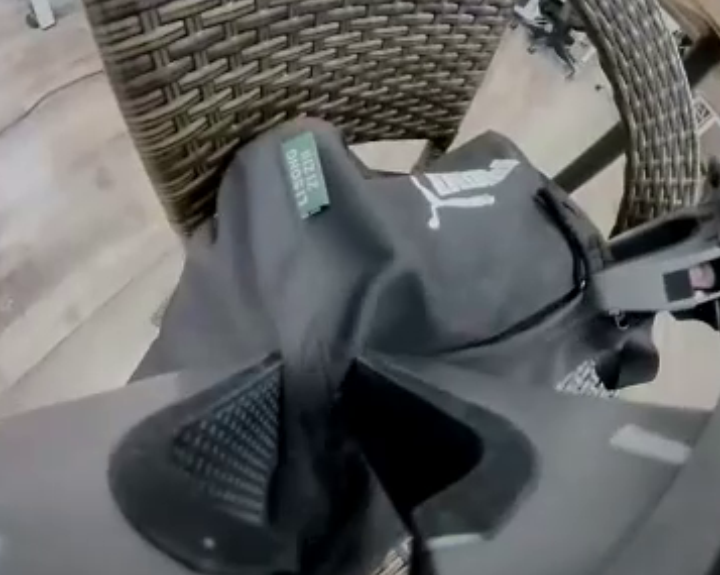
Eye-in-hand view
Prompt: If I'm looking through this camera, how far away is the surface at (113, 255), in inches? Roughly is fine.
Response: The range from the camera to the surface at (113, 255) is 19 in.

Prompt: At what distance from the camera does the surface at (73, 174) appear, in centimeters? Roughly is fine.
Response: In camera coordinates, the surface at (73, 174) has a depth of 48 cm.

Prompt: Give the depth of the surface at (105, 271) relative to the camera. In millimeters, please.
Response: The distance between the lens and the surface at (105, 271) is 479 mm.

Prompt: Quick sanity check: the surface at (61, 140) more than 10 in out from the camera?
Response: Yes.

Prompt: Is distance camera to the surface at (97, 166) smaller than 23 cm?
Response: No.

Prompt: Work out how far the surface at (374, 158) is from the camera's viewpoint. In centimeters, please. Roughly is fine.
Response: The distance from the camera to the surface at (374, 158) is 76 cm.

